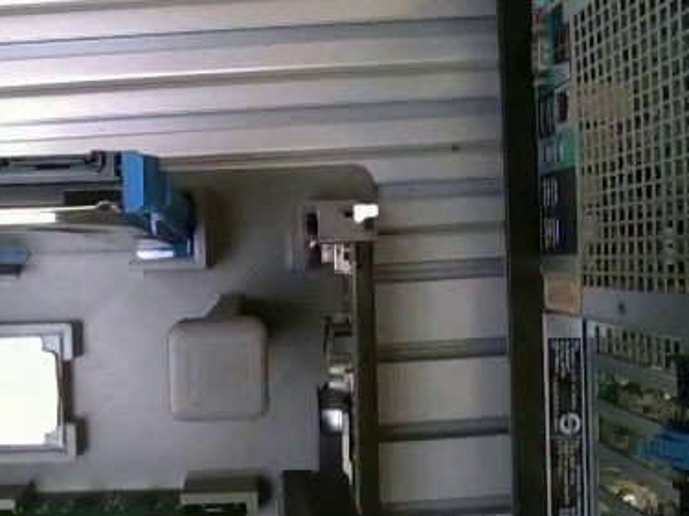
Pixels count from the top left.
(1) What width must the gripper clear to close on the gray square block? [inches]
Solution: around 1.1 inches
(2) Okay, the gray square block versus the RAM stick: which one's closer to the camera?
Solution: the gray square block
